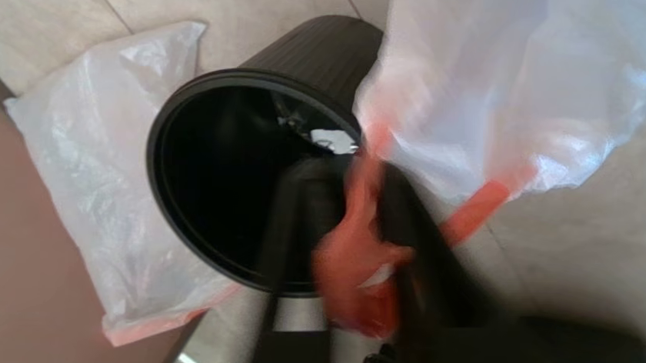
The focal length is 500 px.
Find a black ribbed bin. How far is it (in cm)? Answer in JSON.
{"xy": [237, 121], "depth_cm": 62.0}
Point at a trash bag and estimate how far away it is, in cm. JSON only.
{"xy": [83, 115], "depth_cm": 74.8}
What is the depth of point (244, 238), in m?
0.60
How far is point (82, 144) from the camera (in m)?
0.77
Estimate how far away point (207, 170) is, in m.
0.58
